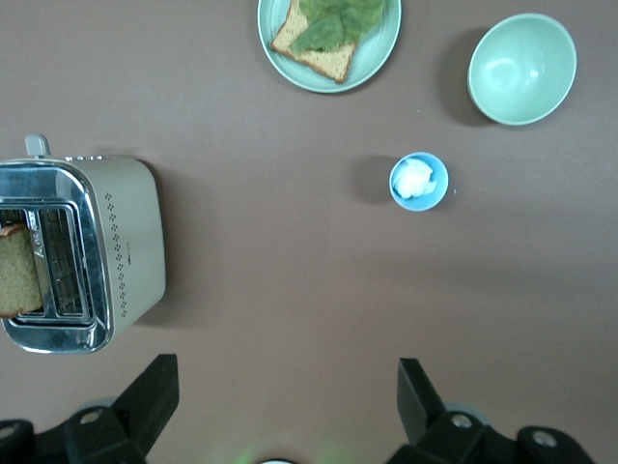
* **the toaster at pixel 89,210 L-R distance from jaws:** Left 25.9 cm
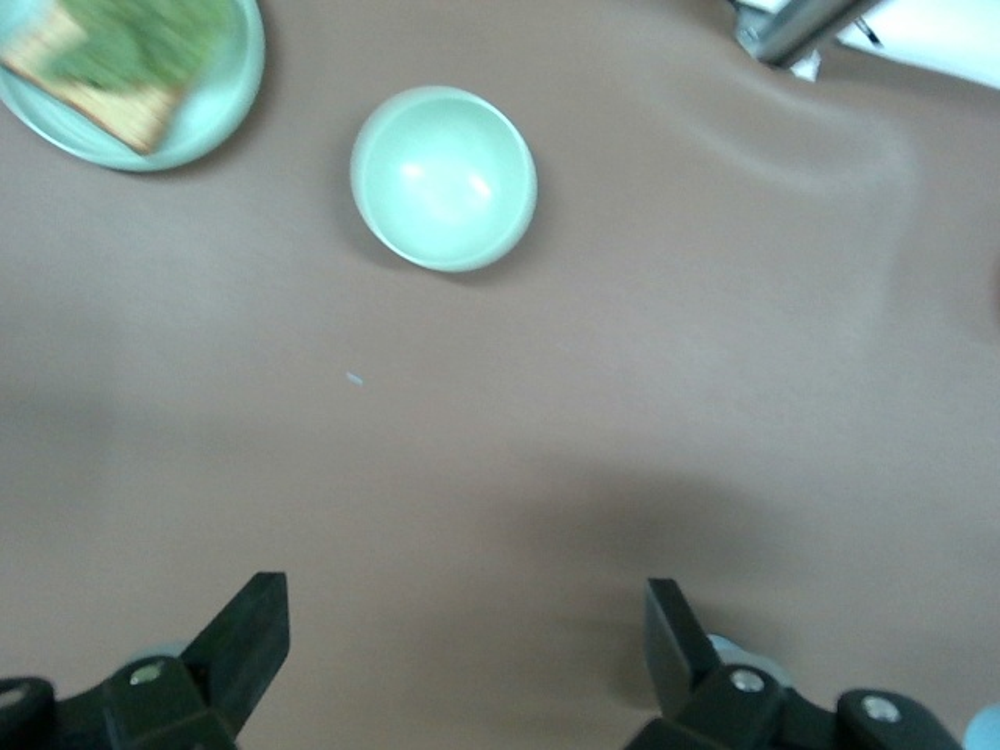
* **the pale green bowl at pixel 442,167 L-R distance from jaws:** Left 4.2 cm
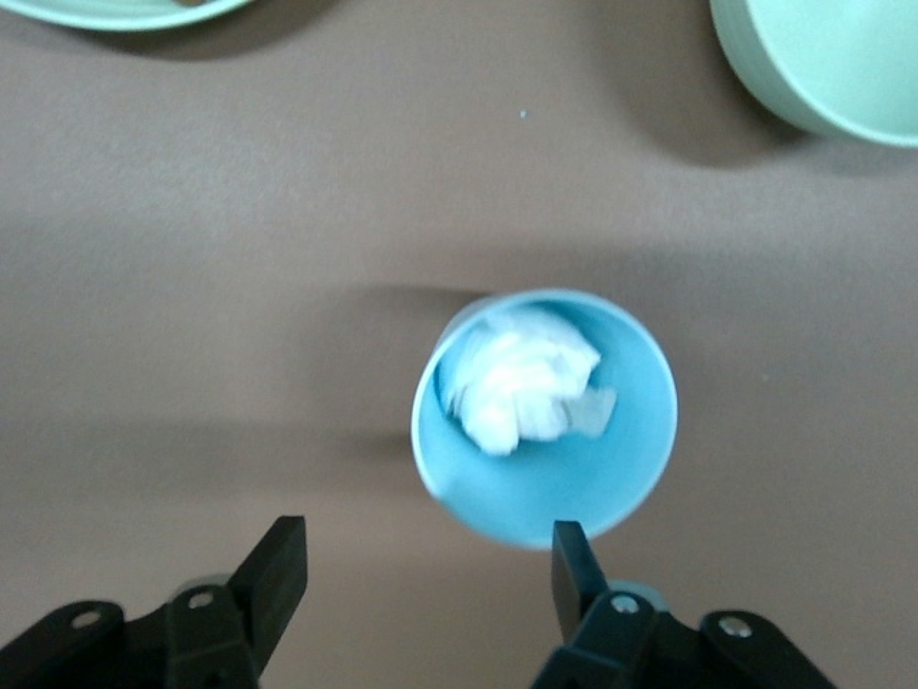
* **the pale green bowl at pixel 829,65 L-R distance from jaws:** Right 15.2 cm
